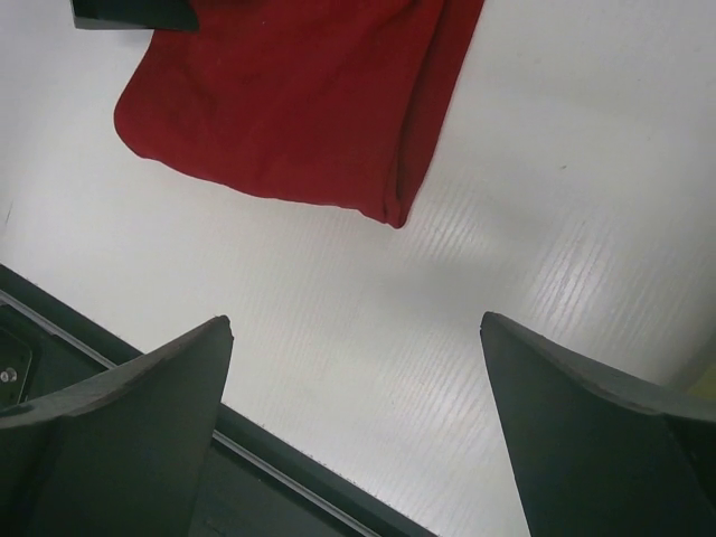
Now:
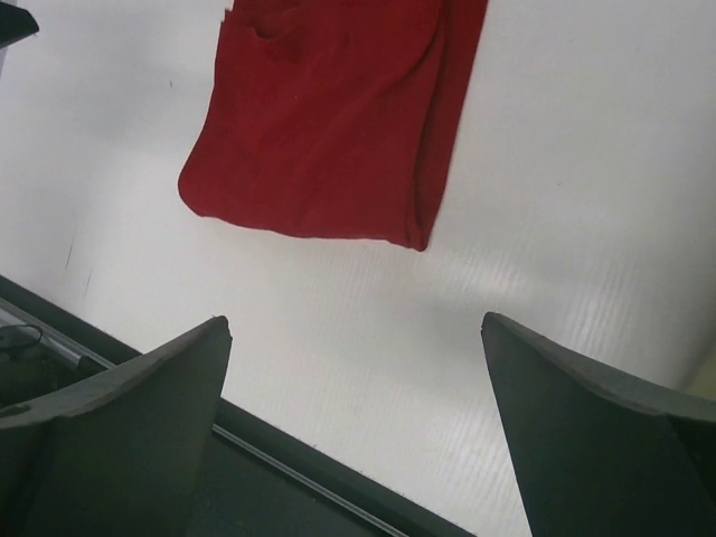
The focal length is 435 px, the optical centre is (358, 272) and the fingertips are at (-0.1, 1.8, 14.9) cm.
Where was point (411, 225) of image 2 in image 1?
[389, 197]
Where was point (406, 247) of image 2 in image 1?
[381, 222]
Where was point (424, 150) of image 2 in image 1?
[413, 110]
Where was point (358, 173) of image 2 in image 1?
[333, 129]
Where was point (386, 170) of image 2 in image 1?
[366, 129]
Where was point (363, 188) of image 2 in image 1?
[337, 147]
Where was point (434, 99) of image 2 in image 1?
[432, 46]
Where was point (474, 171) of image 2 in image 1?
[468, 141]
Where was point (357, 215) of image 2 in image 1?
[327, 178]
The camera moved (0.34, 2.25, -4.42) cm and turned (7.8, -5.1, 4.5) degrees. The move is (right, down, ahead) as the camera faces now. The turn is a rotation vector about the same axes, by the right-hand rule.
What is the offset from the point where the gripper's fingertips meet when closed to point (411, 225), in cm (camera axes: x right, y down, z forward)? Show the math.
Match in image 1: (389, 197)
Lens distortion: small
Without the rotation = (389, 197) rotated by (-7.8, 5.1, -4.5) degrees = (424, 253)
Parallax in y = 253 − 225 = 28 px
Pixels from centre = 253 − 272 = -19 px
Depth = (focal length × move down − pixels from centre × move ahead) / parallax = (435 × 2.25 − (-19) × (-4.42)) / 28 = (978.75 − 83.98) / 28 = 894.77 / 28 = 32.0 cm
Right of the camera = (x − centre x) × depth / focal length = (411 − 358) × 32.0 / 435 = 3.9 cm
Down from the camera = (y − centre y) × depth / focal length = (225 − 272) × 32.0 / 435 = -3.5 cm
Offset = (right, down, depth) − fingertips = (3.9, -3.5, 32.0) − (-0.1, 1.8, 14.9) = (4.0, -5.3, 17.1) cm
If I closed now, would that point be between the fingertips? no
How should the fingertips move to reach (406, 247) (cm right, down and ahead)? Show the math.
Match in image 1: (381, 222)
Lens distortion: small
Without the rotation = (381, 222) rotated by (-7.8, 5.1, -4.5) degrees = (418, 278)
Parallax in y = 278 − 247 = 31 px
Pixels from centre = 278 − 272 = 6 px
Depth = (focal length × move down − pixels from centre × move ahead) / parallax = (435 × 2.25 − 6 × (-4.42)) / 31 = (978.75 − (-26.52)) / 31 = 1005.27 / 31 = 32.4 cm
Right of the camera = (x − centre x) × depth / focal length = (406 − 358) × 32.4 / 435 = 3.6 cm
Down from the camera = (y − centre y) × depth / focal length = (247 − 272) × 32.4 / 435 = -1.9 cm
Offset = (right, down, depth) − fingertips = (3.6, -1.9, 32.4) − (-0.1, 1.8, 14.9) = (3.7, -3.7, 17.5) cm
If I closed now, would that point be between the fingertips? no
